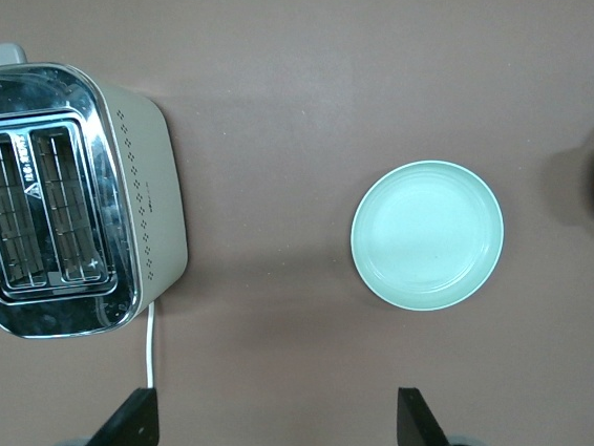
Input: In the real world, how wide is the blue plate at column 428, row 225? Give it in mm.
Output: ~199 mm.
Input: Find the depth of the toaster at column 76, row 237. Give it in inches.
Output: ~15.7 in.
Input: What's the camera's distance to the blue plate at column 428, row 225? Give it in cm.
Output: ~54.3 cm.
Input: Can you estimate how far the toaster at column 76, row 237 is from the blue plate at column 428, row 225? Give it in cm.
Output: ~41.7 cm.
